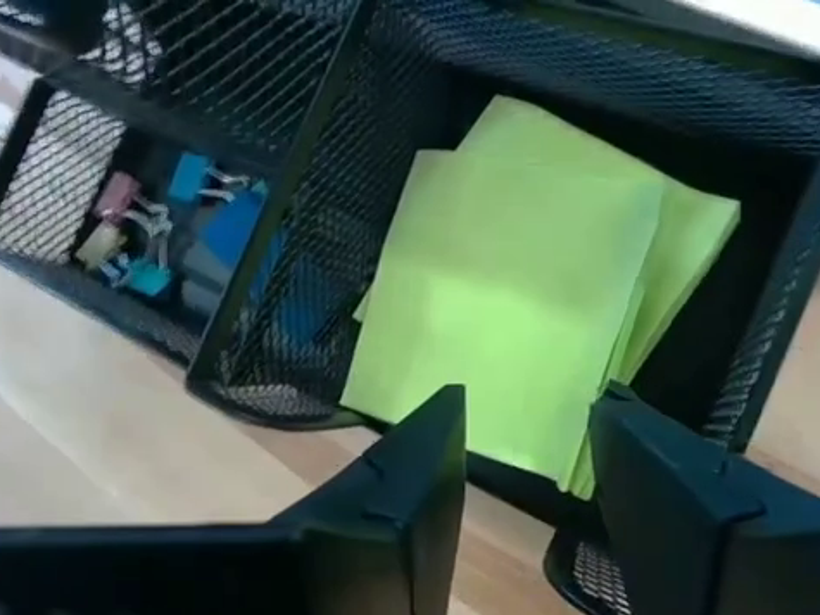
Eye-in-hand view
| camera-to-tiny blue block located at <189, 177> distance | 18 cm. |
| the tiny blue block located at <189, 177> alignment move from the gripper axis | Left: 11 cm; up: 3 cm. |
